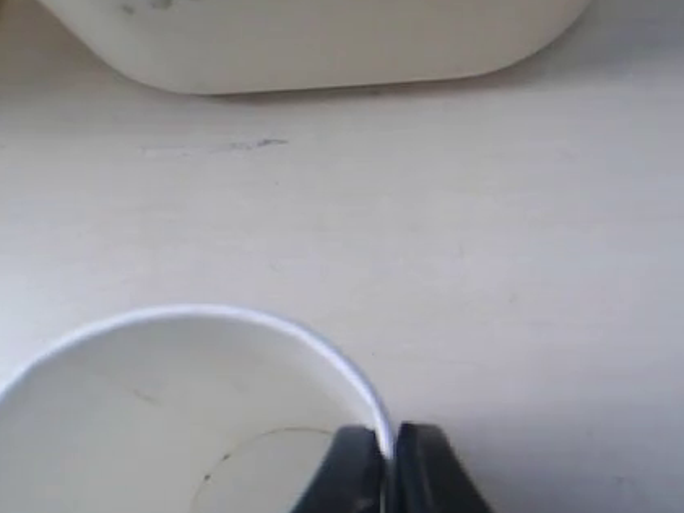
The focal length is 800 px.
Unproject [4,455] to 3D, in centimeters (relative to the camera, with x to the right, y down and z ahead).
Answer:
(-5.4, 3.2, 13.4)

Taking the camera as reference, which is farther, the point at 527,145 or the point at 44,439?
the point at 527,145

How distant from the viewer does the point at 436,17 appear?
0.18 m

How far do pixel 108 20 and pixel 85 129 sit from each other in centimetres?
5.3

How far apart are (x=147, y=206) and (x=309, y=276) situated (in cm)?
5.1

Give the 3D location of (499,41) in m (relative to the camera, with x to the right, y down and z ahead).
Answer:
(0.039, -0.054, 0.199)

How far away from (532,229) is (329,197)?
2.15 inches

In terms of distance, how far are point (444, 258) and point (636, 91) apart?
6.8cm

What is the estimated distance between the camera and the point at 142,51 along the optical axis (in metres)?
0.20

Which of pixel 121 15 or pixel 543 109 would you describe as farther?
pixel 543 109

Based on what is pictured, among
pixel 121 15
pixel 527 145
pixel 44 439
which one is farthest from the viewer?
pixel 527 145

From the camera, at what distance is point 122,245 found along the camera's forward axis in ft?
0.73

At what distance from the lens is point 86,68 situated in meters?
0.24

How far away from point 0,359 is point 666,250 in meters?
0.17

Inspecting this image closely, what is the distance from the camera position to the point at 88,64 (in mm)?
244

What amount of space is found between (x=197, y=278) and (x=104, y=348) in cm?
8.0

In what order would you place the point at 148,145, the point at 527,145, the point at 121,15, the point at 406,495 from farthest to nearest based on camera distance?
1. the point at 148,145
2. the point at 527,145
3. the point at 121,15
4. the point at 406,495

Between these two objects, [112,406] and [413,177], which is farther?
[413,177]

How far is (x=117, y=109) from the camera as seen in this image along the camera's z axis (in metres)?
0.24

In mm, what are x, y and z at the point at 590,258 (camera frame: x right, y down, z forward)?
(62, 1, 198)

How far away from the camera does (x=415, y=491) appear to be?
0.310ft

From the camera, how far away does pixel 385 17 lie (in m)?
0.18

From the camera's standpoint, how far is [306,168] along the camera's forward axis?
0.723 feet
